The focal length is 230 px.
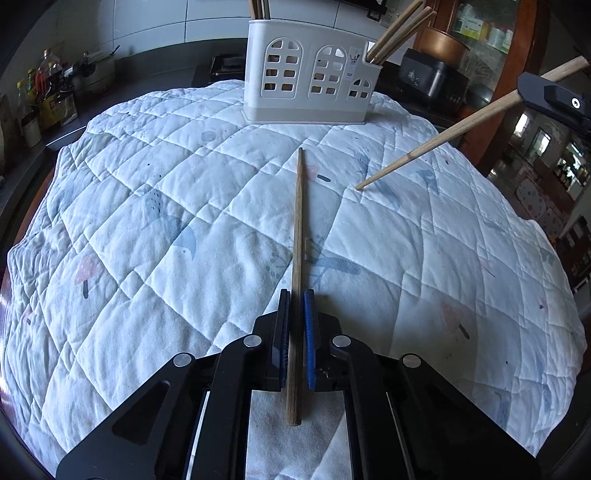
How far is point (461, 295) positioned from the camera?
14.9cm

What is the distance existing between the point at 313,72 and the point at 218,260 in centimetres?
25.2

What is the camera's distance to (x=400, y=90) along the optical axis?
80.5 centimetres

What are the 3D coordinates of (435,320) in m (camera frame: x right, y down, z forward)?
(0.097, 0.058, 0.133)

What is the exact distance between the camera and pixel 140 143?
21.7 cm

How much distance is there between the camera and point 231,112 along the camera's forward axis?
0.287m

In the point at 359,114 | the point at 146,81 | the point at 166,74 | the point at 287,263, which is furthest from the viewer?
the point at 166,74

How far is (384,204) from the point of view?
7.95 inches

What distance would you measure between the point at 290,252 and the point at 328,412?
0.336 feet

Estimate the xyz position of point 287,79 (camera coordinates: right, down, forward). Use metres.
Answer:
(-0.013, -0.198, 0.232)

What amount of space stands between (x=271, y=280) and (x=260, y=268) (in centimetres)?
1.1

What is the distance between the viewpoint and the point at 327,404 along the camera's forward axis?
0.094m

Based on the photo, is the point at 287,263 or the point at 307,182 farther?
the point at 307,182

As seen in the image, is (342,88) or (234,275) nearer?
(234,275)

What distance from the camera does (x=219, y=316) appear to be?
117 millimetres

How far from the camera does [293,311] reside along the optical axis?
0.394ft

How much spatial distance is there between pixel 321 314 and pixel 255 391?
0.053m
